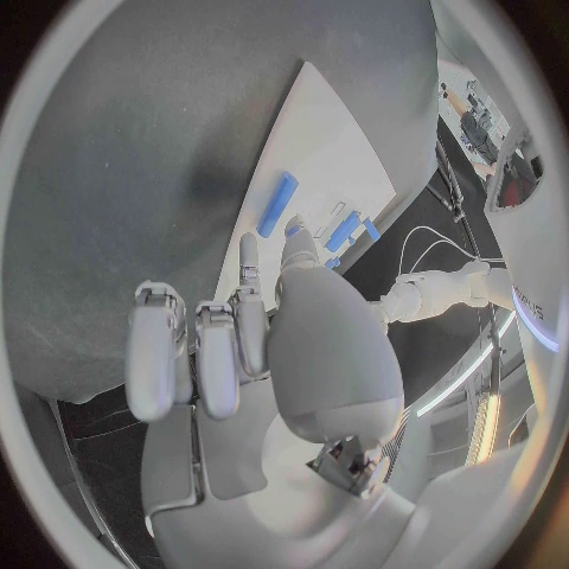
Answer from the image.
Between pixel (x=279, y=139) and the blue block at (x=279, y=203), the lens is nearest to pixel (x=279, y=139).
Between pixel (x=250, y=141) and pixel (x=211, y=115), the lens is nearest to pixel (x=211, y=115).
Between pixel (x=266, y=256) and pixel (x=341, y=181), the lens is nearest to pixel (x=341, y=181).
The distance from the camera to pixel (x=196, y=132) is 6 cm.
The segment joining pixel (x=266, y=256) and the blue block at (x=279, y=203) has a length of 9 cm.
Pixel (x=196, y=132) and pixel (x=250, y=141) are 4 cm apart.
